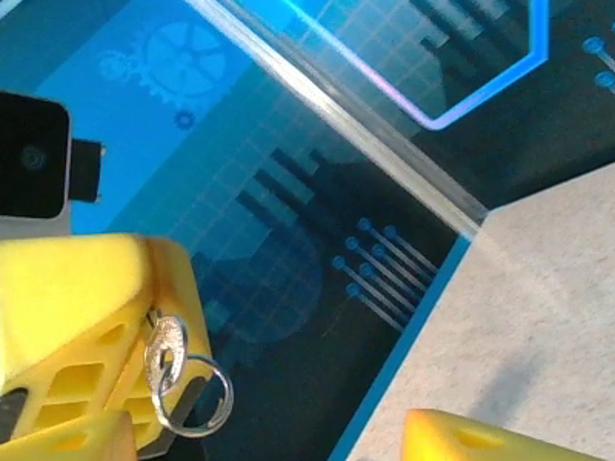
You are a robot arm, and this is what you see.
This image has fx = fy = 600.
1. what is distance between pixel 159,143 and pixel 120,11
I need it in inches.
Approx. 8.1 in
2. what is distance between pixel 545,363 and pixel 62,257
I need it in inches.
Approx. 20.8 in
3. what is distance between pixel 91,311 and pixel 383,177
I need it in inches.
Approx. 33.1 in
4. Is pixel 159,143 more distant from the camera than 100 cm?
No
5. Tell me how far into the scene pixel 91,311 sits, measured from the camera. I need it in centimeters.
Approx. 11.6 cm
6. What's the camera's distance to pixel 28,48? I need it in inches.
Approx. 30.7 in
